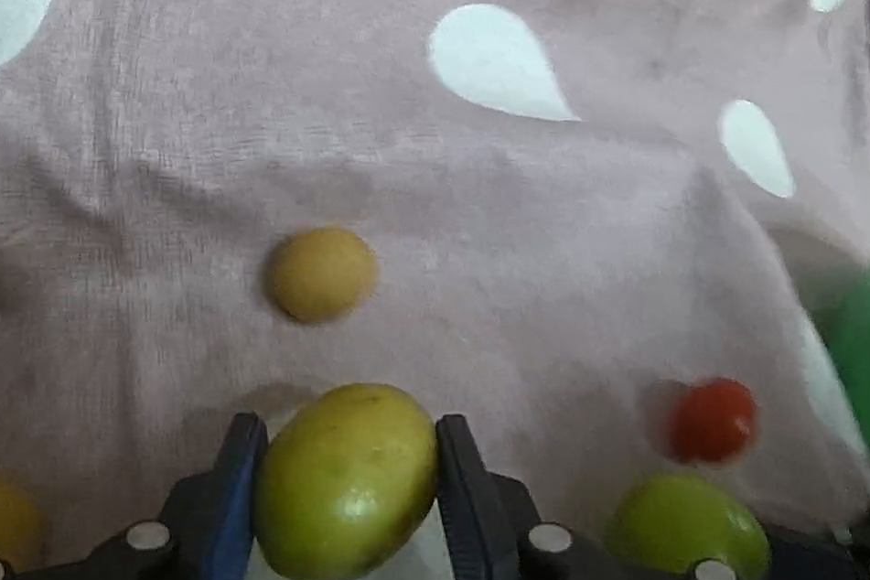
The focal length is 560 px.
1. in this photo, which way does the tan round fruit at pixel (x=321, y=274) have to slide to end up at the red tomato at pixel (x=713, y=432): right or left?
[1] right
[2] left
[1]
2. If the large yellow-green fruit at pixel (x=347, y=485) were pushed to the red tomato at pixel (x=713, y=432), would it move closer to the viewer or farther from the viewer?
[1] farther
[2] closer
[1]
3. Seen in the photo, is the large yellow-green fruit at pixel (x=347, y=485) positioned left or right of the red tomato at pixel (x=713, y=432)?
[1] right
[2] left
[2]
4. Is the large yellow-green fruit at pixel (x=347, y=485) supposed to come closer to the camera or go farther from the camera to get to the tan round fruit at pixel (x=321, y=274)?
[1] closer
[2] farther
[2]
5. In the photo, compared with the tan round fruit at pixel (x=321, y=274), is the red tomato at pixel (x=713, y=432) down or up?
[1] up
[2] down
[2]
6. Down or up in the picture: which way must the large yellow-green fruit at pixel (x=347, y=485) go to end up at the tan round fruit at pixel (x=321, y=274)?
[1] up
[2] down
[1]
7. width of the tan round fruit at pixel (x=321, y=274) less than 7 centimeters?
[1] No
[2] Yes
[2]
